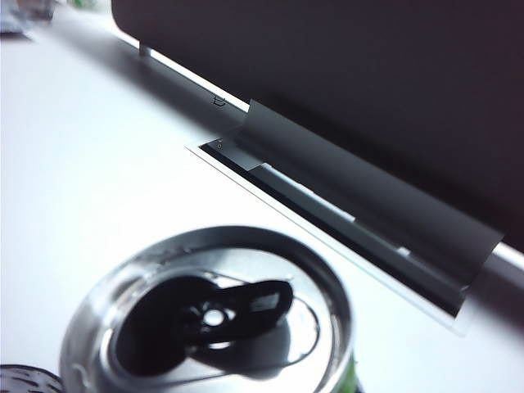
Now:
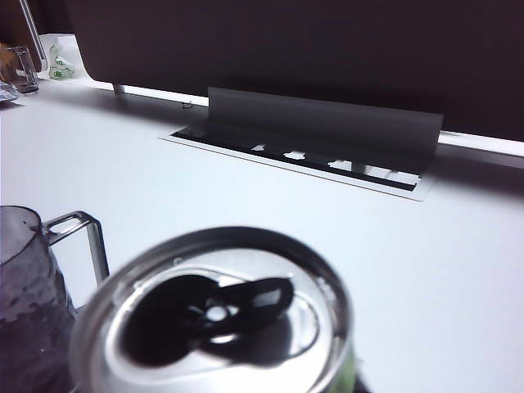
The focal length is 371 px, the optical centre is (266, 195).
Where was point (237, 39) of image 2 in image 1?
[301, 61]
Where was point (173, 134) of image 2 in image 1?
[202, 146]
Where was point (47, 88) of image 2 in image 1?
[63, 20]
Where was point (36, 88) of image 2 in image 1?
[50, 16]
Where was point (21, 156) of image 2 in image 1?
[24, 129]
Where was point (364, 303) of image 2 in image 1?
out of view
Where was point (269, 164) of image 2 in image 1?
[304, 227]
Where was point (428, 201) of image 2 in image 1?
[469, 337]
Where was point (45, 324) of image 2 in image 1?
out of view
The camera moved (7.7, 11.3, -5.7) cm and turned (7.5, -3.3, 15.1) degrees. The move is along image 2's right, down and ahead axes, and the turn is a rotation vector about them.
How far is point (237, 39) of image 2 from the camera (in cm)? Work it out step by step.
Match in image 1: (301, 61)
Lens distortion: small
Without the rotation = (301, 61) rotated by (-7.5, 3.3, -15.1) degrees = (292, 106)
Disparity in y = 106 - 39 = 67 px
Pixels from centre = 106 - 195 = -89 px
Depth = (focal length · move down - pixels from centre · move ahead) / disparity = (371 · 11.3 - (-89) · (-5.7)) / 67 = (4192.3 - 507.3) / 67 = 3685 / 67 = 55.0 cm
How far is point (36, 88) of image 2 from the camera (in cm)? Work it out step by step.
Match in image 1: (50, 16)
Lens distortion: small
Without the rotation = (50, 16) rotated by (-7.5, 3.3, -15.1) degrees = (56, 131)
Disparity in y = 131 - 88 = 43 px
Pixels from centre = 131 - 195 = -64 px
Depth = (focal length · move down - pixels from centre · move ahead) / disparity = (371 · 11.3 - (-64) · (-5.7)) / 43 = (4192.3 - 364.8) / 43 = 3827.5 / 43 = 89.0 cm
